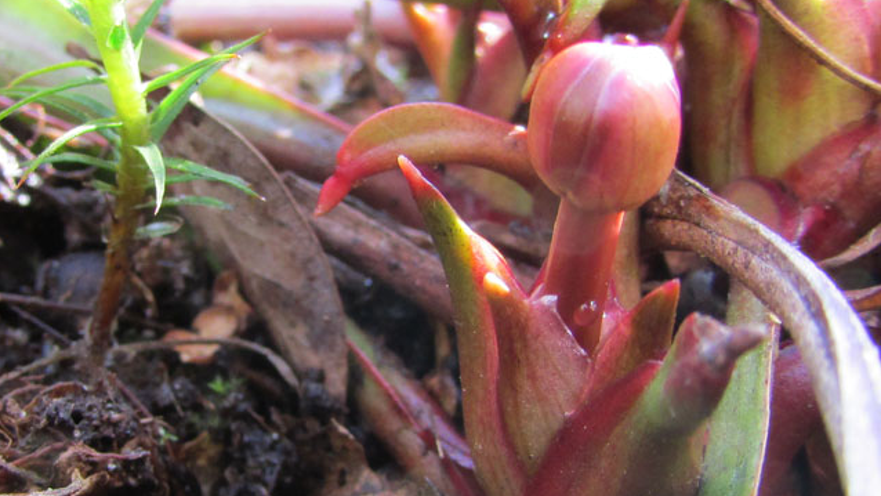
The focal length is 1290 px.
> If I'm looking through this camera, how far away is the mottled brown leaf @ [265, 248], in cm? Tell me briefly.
Looks like 11.4 cm.
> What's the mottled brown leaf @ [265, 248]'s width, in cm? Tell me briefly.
0.8 cm wide.
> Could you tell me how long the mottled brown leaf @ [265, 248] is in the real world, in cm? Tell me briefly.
Best guess, 2.9 cm.
